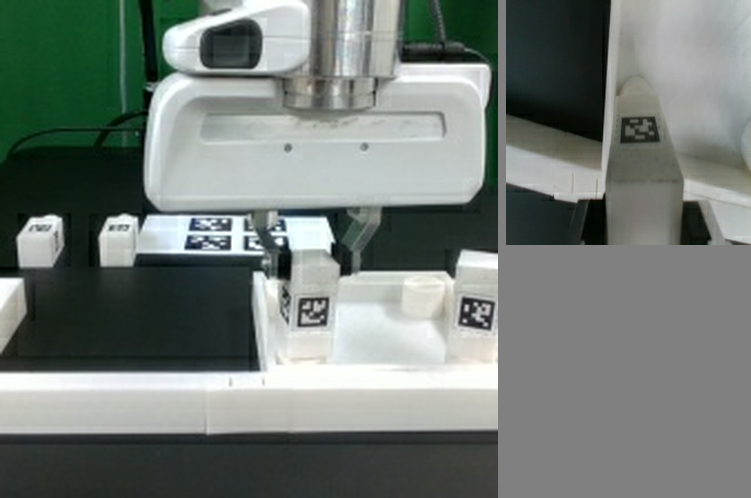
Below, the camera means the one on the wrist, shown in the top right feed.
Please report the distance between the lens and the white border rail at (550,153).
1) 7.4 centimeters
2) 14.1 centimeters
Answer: 2) 14.1 centimeters
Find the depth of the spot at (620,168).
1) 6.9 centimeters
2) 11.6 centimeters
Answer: 1) 6.9 centimeters
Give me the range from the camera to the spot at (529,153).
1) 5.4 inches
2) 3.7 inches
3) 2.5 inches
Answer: 1) 5.4 inches
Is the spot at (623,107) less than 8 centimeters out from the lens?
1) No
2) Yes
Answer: 1) No
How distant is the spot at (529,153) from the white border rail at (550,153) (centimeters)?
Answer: 1.5 centimeters.
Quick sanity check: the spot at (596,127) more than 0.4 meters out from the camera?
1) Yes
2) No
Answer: 2) No
